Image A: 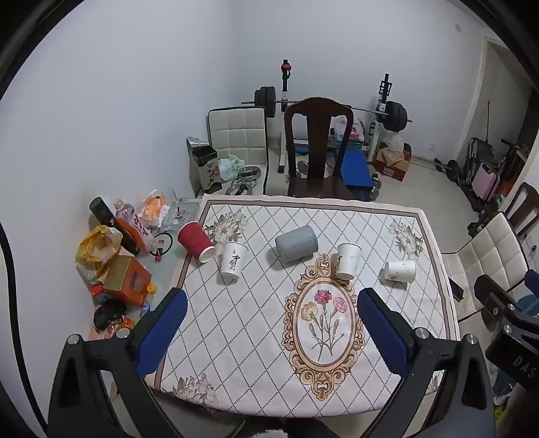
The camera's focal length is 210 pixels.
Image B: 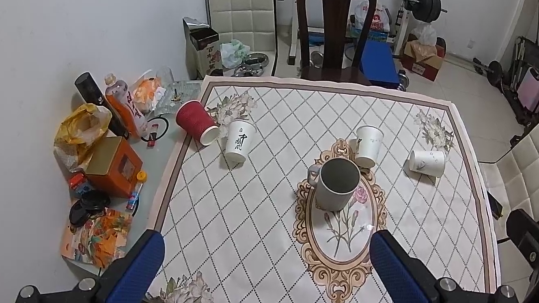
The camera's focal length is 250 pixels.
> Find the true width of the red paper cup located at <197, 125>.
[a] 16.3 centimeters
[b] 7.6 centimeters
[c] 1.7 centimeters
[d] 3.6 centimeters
[b] 7.6 centimeters
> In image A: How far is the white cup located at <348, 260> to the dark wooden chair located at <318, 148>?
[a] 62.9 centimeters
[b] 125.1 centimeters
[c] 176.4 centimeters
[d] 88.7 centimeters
[d] 88.7 centimeters
